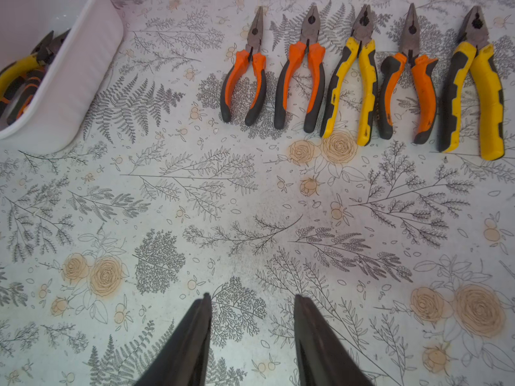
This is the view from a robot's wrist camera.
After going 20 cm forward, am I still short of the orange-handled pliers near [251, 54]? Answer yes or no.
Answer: Yes.
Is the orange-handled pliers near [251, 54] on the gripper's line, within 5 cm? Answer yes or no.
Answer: No.
